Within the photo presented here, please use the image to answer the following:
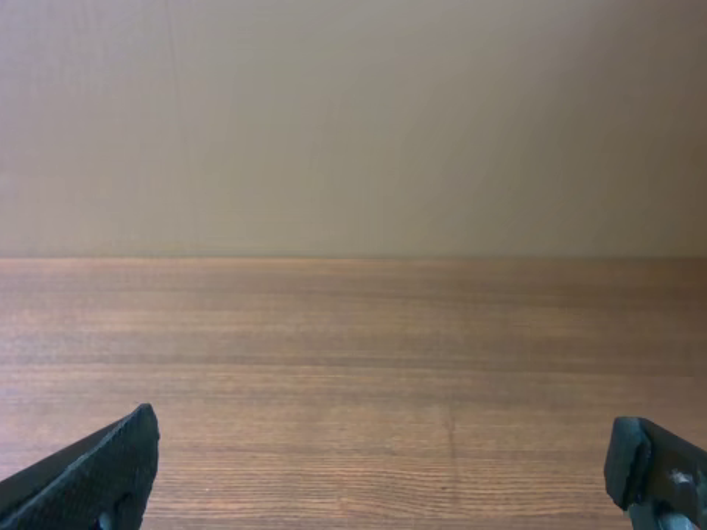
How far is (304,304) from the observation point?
1.722ft

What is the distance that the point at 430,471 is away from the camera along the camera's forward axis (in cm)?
31.5

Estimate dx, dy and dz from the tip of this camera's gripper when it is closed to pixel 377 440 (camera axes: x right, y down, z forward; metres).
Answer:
(0.011, 0.091, 0.247)

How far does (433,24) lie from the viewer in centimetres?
51.3

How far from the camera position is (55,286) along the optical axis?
57.5 cm

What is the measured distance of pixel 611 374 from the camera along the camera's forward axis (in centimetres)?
39.8

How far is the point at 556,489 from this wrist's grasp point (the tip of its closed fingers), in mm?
262

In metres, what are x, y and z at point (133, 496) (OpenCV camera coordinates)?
(-0.040, 0.042, 0.089)

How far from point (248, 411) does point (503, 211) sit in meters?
0.399

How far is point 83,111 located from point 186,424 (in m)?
0.411

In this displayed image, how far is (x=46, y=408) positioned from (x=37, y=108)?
0.373m

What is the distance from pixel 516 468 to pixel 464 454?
1.40 inches

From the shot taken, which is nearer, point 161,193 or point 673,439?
point 673,439

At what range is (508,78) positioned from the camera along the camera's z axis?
53.3 centimetres

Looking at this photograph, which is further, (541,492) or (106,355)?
(106,355)

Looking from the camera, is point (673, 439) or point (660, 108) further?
point (660, 108)

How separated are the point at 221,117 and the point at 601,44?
0.441m

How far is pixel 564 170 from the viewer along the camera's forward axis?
57.4 cm

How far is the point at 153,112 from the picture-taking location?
0.573 metres

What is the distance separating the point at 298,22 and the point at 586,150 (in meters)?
0.369

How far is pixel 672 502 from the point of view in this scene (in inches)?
2.91

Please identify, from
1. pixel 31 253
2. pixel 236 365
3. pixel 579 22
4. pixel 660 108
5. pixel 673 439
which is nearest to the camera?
pixel 673 439

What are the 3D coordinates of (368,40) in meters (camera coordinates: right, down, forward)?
(0.018, -0.248, 0.524)

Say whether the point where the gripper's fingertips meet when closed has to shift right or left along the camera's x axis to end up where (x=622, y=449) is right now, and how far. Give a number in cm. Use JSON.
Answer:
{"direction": "right", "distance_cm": 4.6}

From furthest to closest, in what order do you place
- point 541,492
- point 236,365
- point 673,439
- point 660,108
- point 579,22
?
point 660,108, point 579,22, point 236,365, point 541,492, point 673,439

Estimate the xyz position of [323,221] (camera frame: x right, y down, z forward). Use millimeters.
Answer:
(-37, -56, 620)

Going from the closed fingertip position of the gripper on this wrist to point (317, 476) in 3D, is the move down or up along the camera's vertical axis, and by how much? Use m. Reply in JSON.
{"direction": "down", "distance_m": 0.105}
